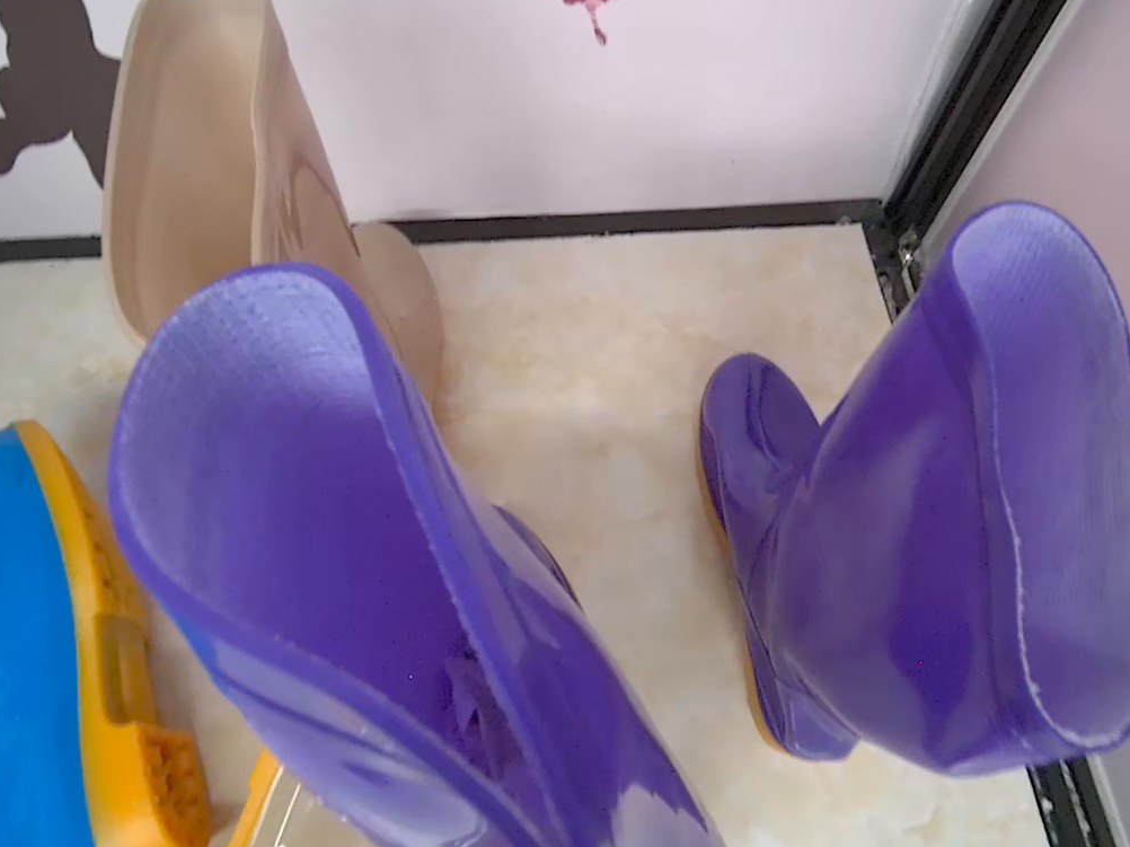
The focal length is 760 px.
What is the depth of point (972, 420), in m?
0.227
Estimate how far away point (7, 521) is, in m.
0.378
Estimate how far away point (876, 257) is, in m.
0.623
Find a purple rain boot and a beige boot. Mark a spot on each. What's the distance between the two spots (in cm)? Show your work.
Purple rain boot: at (939, 530), depth ≈ 23.6 cm
Beige boot: at (218, 196), depth ≈ 28.8 cm
Offset across the image ≈ 27.6 cm
Depth offset = 28.8 - 23.6 = 5.2 cm
Straight-line distance = √(offset across the image² + depth offset²) = √(27.6² + 5.2²) = 28.1 cm
